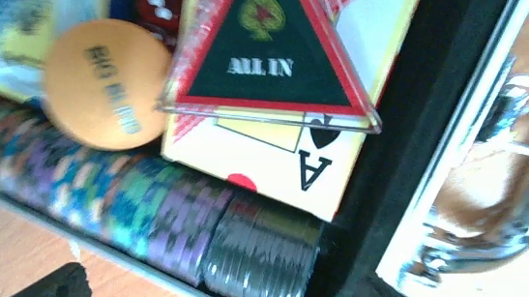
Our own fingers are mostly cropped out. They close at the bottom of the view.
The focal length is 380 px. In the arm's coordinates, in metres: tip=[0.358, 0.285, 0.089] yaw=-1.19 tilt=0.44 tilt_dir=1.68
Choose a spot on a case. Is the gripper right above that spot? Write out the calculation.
Case: at (472, 10)
Where the gripper would land: (276, 207)
Offset right in the picture: about 0.047 m
Offset up in the picture: about 0.063 m
Picture right, in the arm's axes = (cos(yaw), sin(yaw)) = (cos(-1.19), sin(-1.19)) = (0.372, -0.928)
Picture up, in the arm's axes = (-sin(yaw), cos(yaw)) = (0.928, 0.372)
Move = offset right * picture right + offset up * picture up = 0.047 * (0.372, -0.928) + 0.063 * (0.928, 0.372) = (0.076, -0.020) m
Goal = tip + move = (0.358, 0.285) + (0.076, -0.020) = (0.434, 0.265) m
Distance to move = sqrt(0.076^2 + (-0.020)^2) = 0.079 m
Lined up (within 0.02 m)? 0.079 >= 0.02, so no
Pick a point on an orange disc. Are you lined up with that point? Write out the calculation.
Orange disc: at (106, 66)
Where the gripper would land: (276, 207)
Offset right in the picture: about -0.059 m
Offset up in the picture: about 0.047 m
Picture right, in the arm's axes = (cos(yaw), sin(yaw)) = (cos(-1.19), sin(-1.19)) = (0.372, -0.928)
Picture up, in the arm's axes = (-sin(yaw), cos(yaw)) = (0.928, 0.372)
Move = offset right * picture right + offset up * picture up = -0.059 * (0.372, -0.928) + 0.047 * (0.928, 0.372) = (0.022, 0.072) m
Goal = tip + move = (0.358, 0.285) + (0.022, 0.072) = (0.380, 0.357) m
Distance to move = sqrt(0.022^2 + 0.072^2) = 0.075 m
Lined up (within 0.02 m)? 0.075 >= 0.02, so no
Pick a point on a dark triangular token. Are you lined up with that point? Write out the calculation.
Dark triangular token: at (272, 51)
Where the gripper would land: (276, 207)
Offset right in the picture: about -0.002 m
Offset up in the picture: about 0.052 m
Picture right, in the arm's axes = (cos(yaw), sin(yaw)) = (cos(-1.19), sin(-1.19)) = (0.372, -0.928)
Picture up, in the arm's axes = (-sin(yaw), cos(yaw)) = (0.928, 0.372)
Move = offset right * picture right + offset up * picture up = -0.002 * (0.372, -0.928) + 0.052 * (0.928, 0.372) = (0.048, 0.021) m
Goal = tip + move = (0.358, 0.285) + (0.048, 0.021) = (0.406, 0.306) m
Distance to move = sqrt(0.048^2 + 0.021^2) = 0.052 m
Lined up (within 0.02 m)? 0.052 >= 0.02, so no
